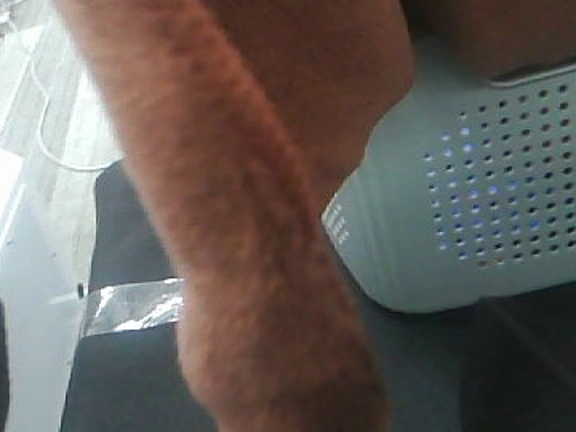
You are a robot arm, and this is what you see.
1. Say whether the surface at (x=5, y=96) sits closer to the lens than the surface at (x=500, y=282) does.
no
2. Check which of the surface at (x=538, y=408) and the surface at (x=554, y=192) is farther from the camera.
Of the two, the surface at (x=538, y=408) and the surface at (x=554, y=192), the farther is the surface at (x=554, y=192).
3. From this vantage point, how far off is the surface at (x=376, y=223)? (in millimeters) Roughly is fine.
From where the picture was taken, the surface at (x=376, y=223) is about 444 mm away.
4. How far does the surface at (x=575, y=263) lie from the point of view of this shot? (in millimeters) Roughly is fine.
The surface at (x=575, y=263) sits 467 mm from the camera.
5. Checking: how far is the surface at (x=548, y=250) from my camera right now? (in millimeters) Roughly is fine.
Seen from the camera, the surface at (x=548, y=250) lies at a depth of 457 mm.
